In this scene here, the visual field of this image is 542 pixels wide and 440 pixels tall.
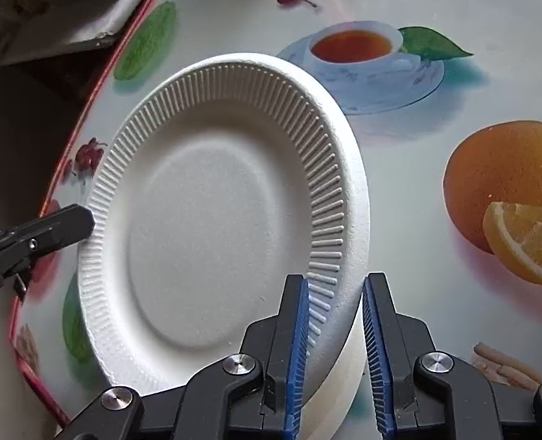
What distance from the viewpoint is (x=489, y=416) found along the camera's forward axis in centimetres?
5.9

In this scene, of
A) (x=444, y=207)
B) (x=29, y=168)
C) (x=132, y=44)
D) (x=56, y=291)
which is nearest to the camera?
(x=444, y=207)

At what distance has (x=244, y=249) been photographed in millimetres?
161

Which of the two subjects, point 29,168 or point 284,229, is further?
point 29,168

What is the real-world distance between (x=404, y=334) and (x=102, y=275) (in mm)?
165

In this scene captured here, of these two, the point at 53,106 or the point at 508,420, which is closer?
the point at 508,420

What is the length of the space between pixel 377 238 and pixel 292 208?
0.152 ft

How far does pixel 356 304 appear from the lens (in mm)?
119

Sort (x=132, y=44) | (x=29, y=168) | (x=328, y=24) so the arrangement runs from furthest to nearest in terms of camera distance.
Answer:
(x=29, y=168)
(x=132, y=44)
(x=328, y=24)

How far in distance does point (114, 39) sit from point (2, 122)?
724 millimetres

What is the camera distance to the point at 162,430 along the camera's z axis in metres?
0.072

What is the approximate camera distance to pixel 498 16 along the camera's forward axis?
6.63 inches

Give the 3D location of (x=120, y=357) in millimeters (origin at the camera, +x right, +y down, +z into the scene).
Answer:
(-76, 68, 181)

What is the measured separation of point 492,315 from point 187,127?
0.539 feet

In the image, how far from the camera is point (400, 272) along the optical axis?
0.163 m

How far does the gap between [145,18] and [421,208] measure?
34.3 cm

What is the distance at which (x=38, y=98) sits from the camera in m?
0.972

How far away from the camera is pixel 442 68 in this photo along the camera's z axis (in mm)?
178

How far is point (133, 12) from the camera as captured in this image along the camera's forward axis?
0.444 m

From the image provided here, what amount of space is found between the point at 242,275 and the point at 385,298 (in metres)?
0.069

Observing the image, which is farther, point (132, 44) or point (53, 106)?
point (53, 106)

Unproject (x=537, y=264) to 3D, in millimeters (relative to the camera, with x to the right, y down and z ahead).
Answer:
(104, 20, 133)

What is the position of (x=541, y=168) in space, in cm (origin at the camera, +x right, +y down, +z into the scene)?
(11.4, -2.0, 14.1)
